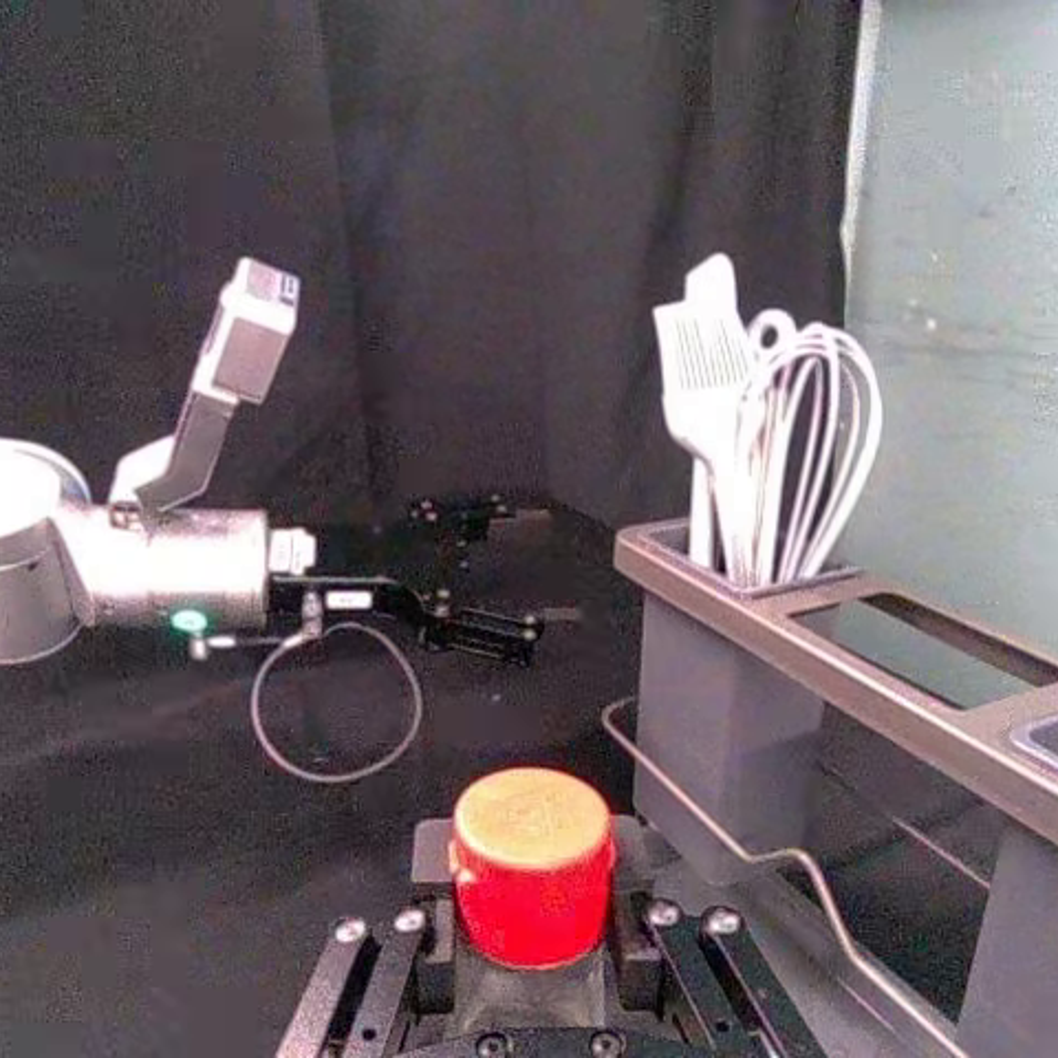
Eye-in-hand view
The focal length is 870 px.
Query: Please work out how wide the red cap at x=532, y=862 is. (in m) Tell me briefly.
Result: A grasp on the red cap at x=532, y=862 requires a jaw opening of about 0.024 meters.
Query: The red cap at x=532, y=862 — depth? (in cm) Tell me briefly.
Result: Looking through the camera, the red cap at x=532, y=862 is about 12.4 centimeters away.
